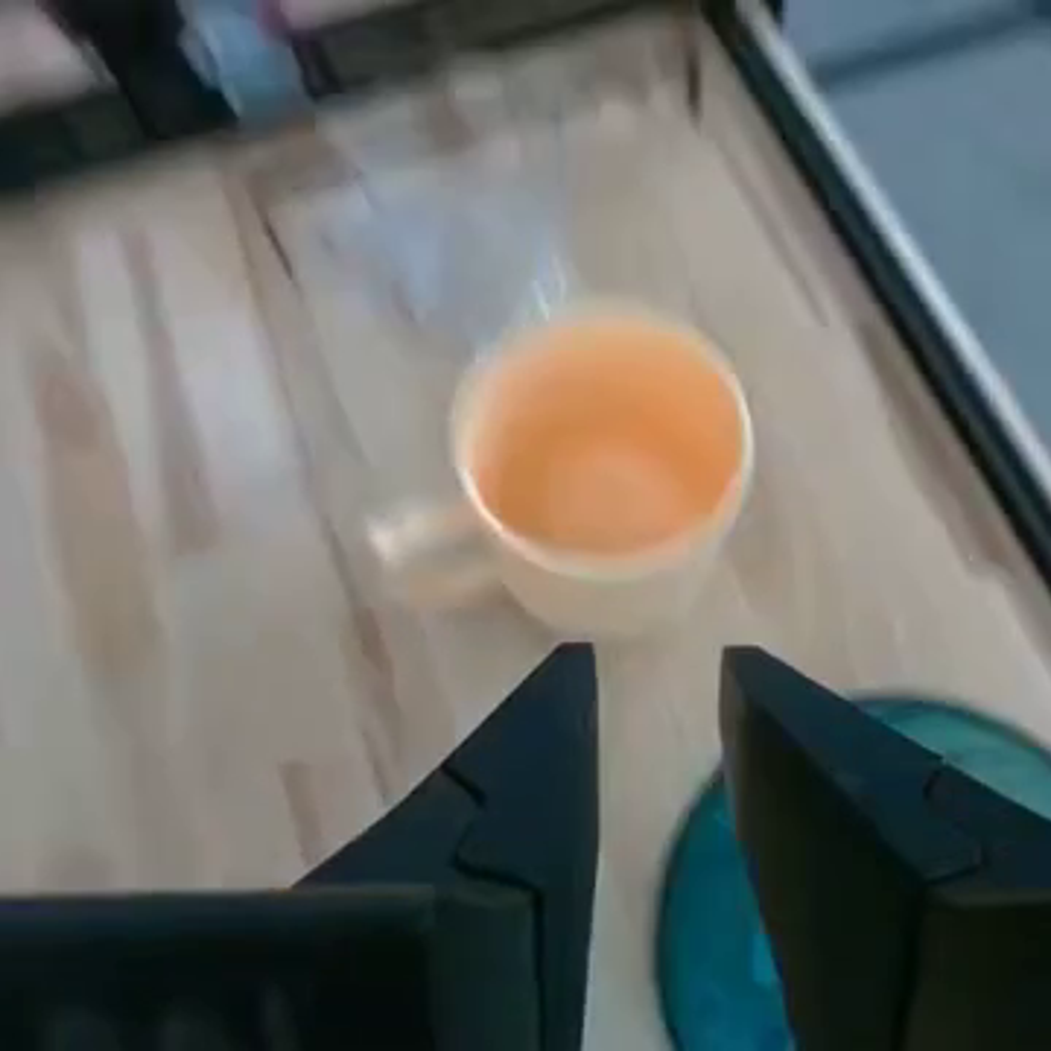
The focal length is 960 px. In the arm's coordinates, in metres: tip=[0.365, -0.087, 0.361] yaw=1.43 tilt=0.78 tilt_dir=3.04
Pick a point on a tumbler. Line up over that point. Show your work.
Tumbler: pixel (614, 468)
Where the gripper would land: (635, 882)
Error right in the picture ≈ -0.008 m
Error up in the picture ≈ 0.145 m
Picture right, in the arm's axes = (cos(yaw), sin(yaw)) = (cos(1.43), sin(1.43)) = (0.140, 0.990)
Picture up, in the arm's axes = (-sin(yaw), cos(yaw)) = (-0.990, 0.140)
Move = error right · picture right + error up · picture up = -0.008 · (0.140, 0.990) + 0.145 · (-0.990, 0.140) = (-0.145, 0.012) m
Goal = tip + move = (0.365, -0.087) + (-0.145, 0.012) = (0.220, -0.075) m
Length of the move = √((-0.145)² + 0.012²) = 0.145 m
Lined up already (within 0.02 m)? 0.145 ≥ 0.02, so no
